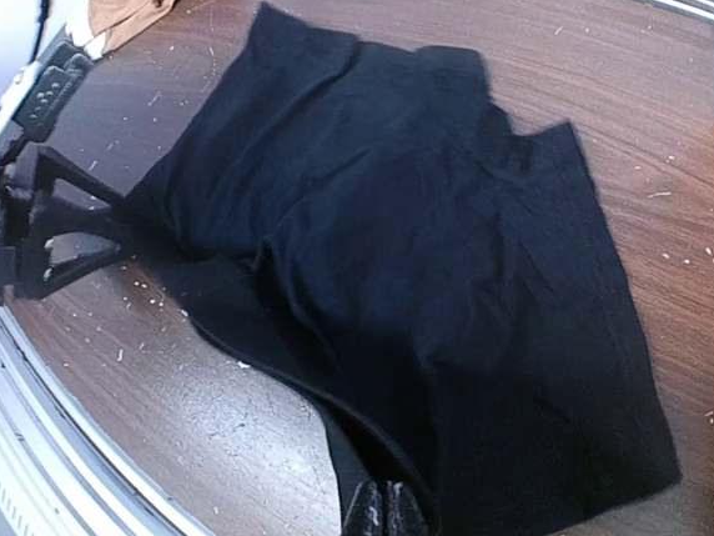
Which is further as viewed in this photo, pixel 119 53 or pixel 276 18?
pixel 119 53

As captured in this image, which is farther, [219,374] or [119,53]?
[119,53]

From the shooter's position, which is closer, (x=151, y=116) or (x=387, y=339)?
(x=387, y=339)

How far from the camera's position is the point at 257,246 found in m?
0.234

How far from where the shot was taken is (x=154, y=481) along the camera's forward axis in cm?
21.4

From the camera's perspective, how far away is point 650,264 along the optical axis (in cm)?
17.3

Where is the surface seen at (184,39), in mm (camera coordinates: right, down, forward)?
(-164, -213, 336)

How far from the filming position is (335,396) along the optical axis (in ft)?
0.622

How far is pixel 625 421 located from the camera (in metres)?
0.153

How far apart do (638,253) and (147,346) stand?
28.3 cm

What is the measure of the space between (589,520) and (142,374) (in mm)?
259

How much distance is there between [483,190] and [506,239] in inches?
1.14

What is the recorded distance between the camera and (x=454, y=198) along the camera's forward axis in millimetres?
211

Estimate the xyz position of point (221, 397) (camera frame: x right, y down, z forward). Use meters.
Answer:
(-0.075, 0.070, 0.217)

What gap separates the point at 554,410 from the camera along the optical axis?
16.5 centimetres

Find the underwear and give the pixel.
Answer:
(398, 264)

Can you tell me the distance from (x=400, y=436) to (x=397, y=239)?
9.6cm

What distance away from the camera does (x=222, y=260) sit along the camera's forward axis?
0.239 meters
